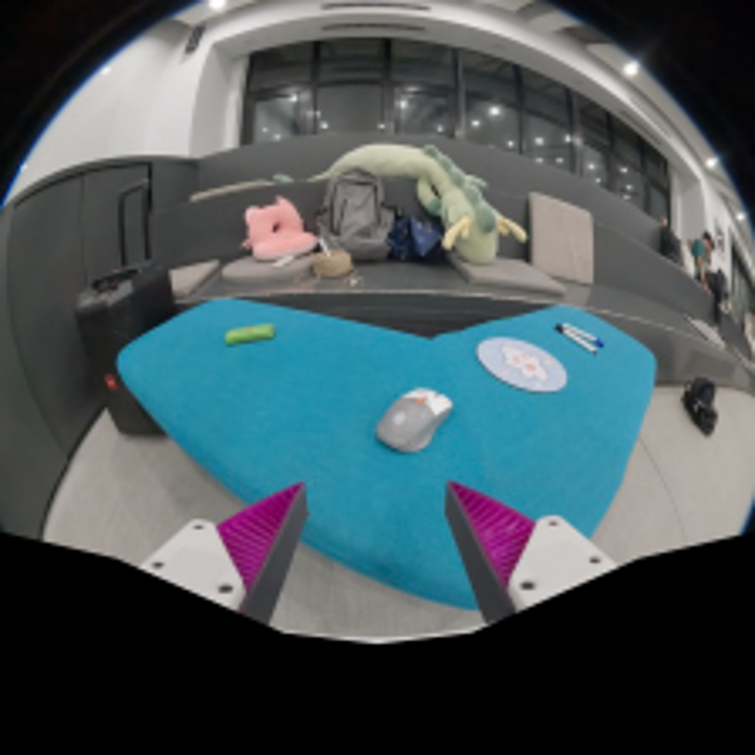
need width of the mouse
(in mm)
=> 62mm
